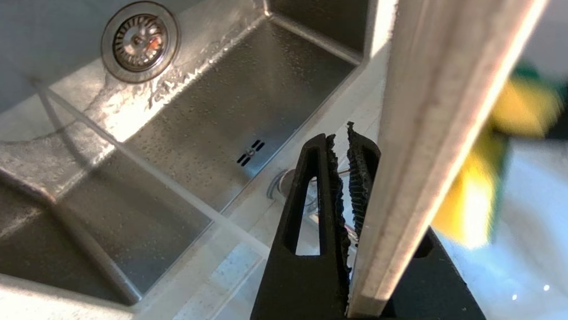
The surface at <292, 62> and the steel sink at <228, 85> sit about 11.7 centimeters from each other.
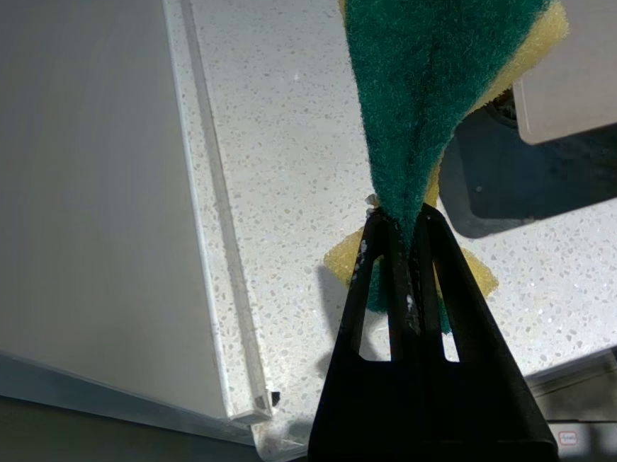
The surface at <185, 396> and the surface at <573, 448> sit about 60.4 centimeters from each other.
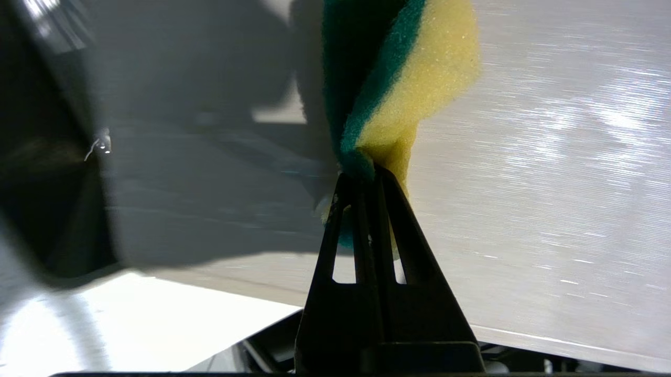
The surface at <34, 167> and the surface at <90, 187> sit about 2.8 centimeters from each other.
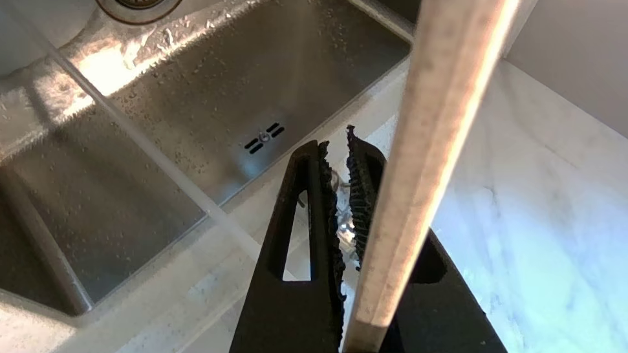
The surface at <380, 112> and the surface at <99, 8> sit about 34.8 centimeters from each other.
